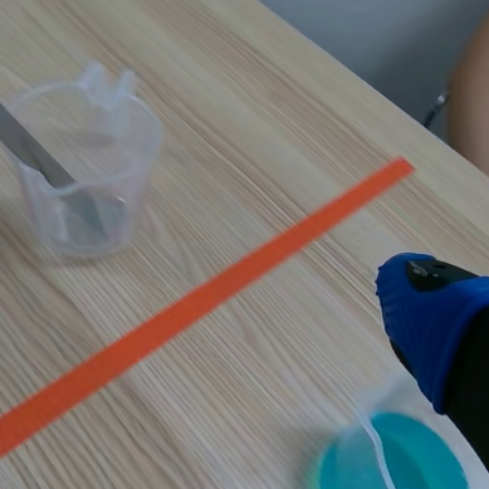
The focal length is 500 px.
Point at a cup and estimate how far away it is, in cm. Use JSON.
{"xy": [77, 130], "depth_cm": 38.0}
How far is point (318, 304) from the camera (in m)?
0.360
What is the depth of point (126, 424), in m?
0.286
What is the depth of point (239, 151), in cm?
43.4
